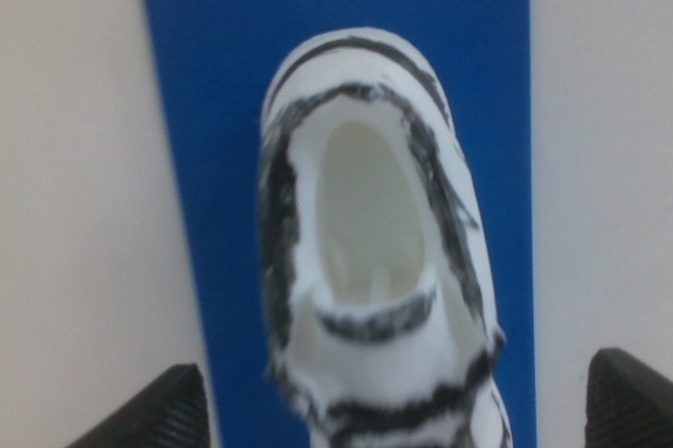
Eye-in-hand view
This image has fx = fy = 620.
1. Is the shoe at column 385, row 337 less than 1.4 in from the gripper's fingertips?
yep
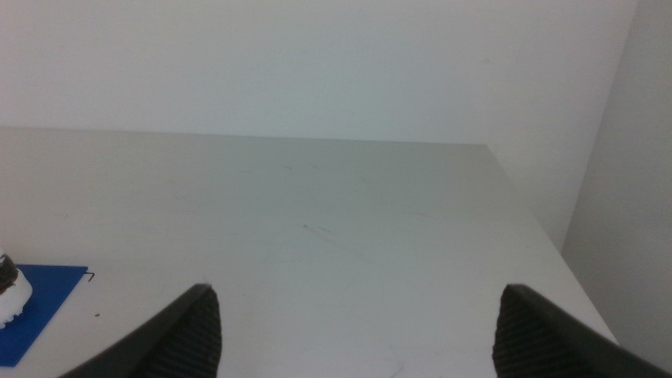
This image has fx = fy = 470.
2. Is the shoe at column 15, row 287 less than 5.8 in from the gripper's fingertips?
nope
